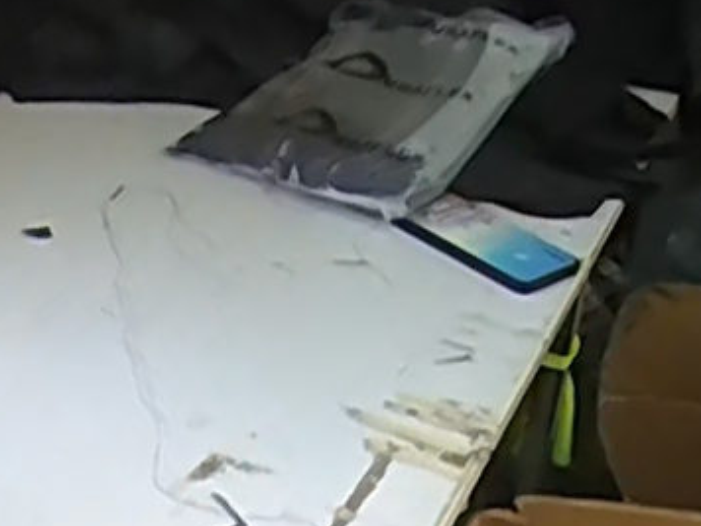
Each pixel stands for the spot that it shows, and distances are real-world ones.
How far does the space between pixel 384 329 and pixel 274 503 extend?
220 mm

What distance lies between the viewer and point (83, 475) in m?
0.700

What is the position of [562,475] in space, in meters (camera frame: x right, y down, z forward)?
(0.227, 0.228, 1.278)

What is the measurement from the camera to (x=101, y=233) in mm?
956

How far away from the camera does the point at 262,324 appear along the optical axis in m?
0.857

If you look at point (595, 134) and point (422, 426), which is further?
point (595, 134)

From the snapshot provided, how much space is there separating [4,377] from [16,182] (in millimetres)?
295

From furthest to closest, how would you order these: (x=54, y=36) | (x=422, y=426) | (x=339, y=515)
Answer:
(x=54, y=36) > (x=422, y=426) > (x=339, y=515)

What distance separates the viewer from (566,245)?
3.322 ft

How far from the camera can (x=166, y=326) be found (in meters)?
0.840

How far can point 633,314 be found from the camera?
1.576 meters

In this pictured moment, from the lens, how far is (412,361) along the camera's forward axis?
84.9 cm

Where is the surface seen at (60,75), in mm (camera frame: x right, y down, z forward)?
(-301, -194, 1216)

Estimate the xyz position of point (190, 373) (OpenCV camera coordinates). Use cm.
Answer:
(-10.9, 7.5, 79.9)

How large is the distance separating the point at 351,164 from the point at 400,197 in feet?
0.245

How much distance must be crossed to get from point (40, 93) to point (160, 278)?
1.341 ft

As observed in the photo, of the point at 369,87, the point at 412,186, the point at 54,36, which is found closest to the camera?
the point at 412,186

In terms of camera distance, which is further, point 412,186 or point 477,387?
point 412,186

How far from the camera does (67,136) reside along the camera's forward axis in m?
1.109

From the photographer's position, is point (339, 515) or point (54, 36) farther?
point (54, 36)

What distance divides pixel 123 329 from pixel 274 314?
11.2 centimetres

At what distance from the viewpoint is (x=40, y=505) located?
675 millimetres

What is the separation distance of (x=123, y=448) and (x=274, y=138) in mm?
425
